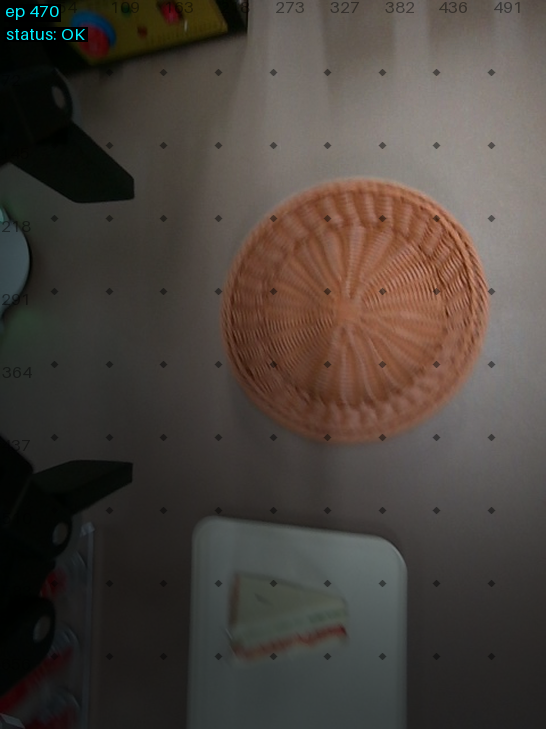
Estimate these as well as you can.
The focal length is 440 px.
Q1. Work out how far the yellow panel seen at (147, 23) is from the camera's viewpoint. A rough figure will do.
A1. 59 centimeters

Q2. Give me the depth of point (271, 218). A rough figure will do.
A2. 52 centimeters

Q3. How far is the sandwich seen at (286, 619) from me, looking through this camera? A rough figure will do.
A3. 52 centimeters

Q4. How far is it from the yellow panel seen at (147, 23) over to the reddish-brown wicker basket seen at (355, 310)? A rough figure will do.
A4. 48 centimeters

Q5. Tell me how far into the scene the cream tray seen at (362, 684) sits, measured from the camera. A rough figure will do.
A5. 51 centimeters

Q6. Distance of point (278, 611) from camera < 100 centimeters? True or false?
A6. true

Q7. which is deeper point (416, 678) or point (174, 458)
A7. point (174, 458)

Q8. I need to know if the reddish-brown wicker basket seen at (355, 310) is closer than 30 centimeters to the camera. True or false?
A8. false

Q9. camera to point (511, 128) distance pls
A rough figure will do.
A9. 50 centimeters

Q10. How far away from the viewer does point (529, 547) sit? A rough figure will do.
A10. 47 centimeters

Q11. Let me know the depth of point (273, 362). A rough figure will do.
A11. 55 centimeters

